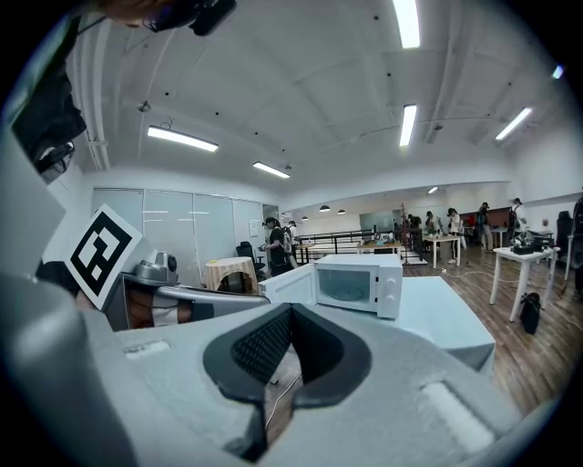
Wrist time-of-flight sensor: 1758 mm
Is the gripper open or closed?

The gripper is open.

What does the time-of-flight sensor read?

The time-of-flight sensor reads 1758 mm.

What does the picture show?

A wide-angle view past a gripper shows a white microwave with its door open on a table, in a large room with wooden flooring, other tables and several people in the background.

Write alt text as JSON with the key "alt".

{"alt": "Fisheye view from a gripper facing a white microwave on a table in a large, busy room"}

How far away from the viewer does the microwave located at (359, 284) sit, in m?

About 0.80 meters

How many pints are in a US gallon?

There are 8 US pints in a US gallon.

